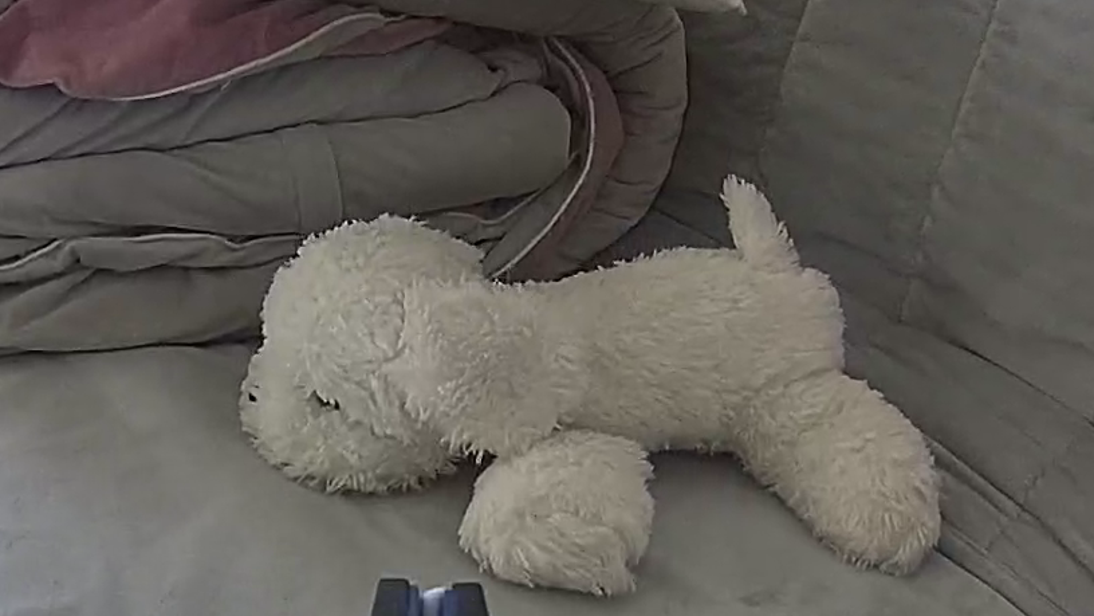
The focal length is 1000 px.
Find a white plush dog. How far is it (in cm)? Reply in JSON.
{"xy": [397, 364], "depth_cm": 39.9}
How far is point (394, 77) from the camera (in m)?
0.574
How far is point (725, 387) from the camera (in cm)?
44.0
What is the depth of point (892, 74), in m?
0.544
